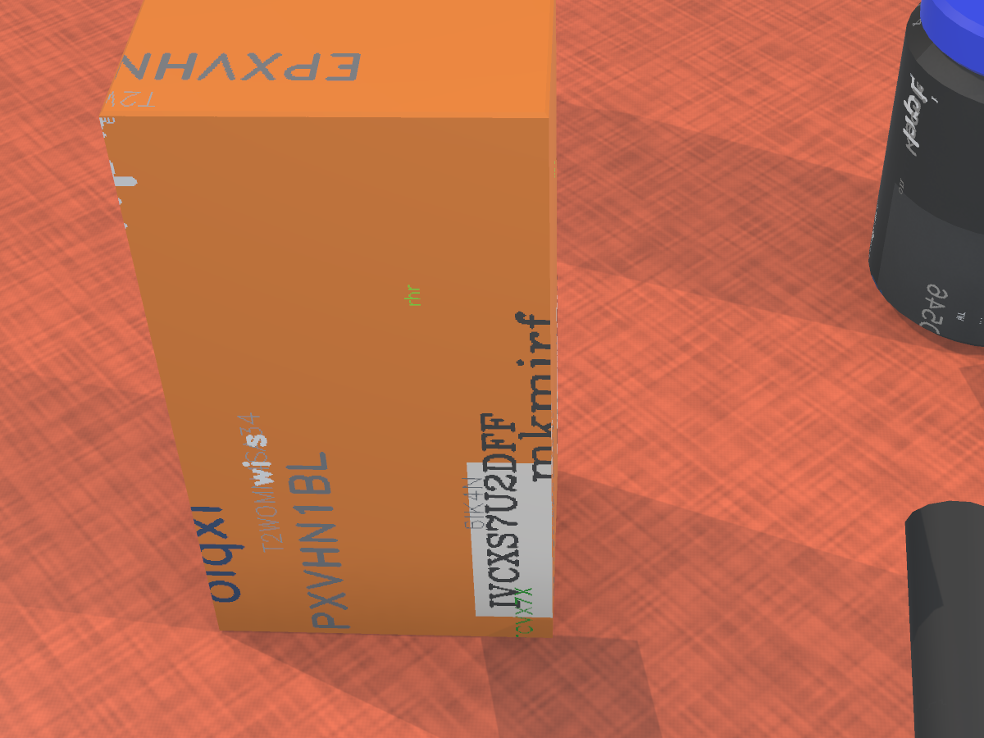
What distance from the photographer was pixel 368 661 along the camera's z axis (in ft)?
1.46

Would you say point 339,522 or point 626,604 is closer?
point 339,522

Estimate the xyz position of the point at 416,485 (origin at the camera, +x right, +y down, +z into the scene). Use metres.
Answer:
(-0.019, 0.029, 0.408)

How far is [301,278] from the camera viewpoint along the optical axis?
1.190ft

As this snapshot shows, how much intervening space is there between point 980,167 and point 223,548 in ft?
0.79

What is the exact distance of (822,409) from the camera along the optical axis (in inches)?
20.03

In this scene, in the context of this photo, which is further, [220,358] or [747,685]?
[747,685]

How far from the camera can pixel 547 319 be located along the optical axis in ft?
1.21

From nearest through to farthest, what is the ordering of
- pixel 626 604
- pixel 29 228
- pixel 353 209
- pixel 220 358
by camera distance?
pixel 353 209 → pixel 220 358 → pixel 626 604 → pixel 29 228

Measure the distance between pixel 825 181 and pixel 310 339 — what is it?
277 millimetres

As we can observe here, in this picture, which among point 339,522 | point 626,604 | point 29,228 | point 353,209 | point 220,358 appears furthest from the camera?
point 29,228

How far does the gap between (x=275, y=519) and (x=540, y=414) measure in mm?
78

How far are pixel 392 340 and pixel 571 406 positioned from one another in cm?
14.8

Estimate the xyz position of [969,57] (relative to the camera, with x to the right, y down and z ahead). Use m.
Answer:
(0.134, -0.087, 0.462)

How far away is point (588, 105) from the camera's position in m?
0.63

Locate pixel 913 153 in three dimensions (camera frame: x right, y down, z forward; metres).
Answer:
(0.127, -0.065, 0.495)

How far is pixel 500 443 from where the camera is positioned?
1.298 feet

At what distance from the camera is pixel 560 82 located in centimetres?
64.2

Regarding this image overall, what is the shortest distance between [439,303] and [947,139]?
0.19 m

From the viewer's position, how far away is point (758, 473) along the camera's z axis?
0.49 m

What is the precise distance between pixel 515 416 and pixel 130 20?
36.9 centimetres

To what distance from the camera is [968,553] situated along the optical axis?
37.2 cm

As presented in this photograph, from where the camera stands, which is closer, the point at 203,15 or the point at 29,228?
the point at 203,15
